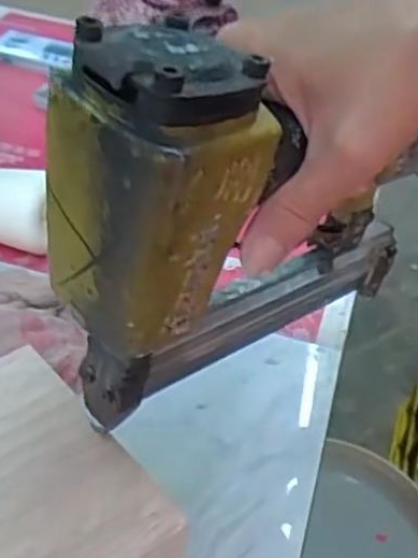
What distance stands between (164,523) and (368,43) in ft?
0.656

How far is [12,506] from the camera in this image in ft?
0.924

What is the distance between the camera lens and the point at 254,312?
341 millimetres

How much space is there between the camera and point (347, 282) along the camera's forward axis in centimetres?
39.7

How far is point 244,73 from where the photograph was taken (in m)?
0.220

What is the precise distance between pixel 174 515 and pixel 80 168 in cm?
15.1

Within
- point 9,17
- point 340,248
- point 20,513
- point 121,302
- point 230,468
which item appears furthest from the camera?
point 9,17

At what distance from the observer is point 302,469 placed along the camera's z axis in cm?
41.9

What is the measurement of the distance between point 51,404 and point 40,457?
2.8cm

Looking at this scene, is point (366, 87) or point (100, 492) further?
point (100, 492)

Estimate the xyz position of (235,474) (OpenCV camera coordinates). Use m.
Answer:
(0.016, 0.118, 0.413)

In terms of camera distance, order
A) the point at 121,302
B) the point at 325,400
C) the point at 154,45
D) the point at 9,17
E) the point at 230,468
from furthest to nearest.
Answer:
the point at 9,17
the point at 325,400
the point at 230,468
the point at 121,302
the point at 154,45

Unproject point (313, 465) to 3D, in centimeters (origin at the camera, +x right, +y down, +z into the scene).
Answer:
(6.4, 11.4, 42.3)

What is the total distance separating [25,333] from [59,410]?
13.7cm

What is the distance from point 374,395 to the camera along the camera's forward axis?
56.14 inches

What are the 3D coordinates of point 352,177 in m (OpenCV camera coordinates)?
(0.053, -0.037, 0.267)

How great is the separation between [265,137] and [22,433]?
174mm

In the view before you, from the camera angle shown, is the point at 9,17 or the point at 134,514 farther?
the point at 9,17

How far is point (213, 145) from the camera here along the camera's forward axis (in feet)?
0.690

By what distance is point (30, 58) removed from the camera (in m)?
0.854

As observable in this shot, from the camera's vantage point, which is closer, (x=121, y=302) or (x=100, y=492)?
(x=121, y=302)

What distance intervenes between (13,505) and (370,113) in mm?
208

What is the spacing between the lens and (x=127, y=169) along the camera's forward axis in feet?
0.677
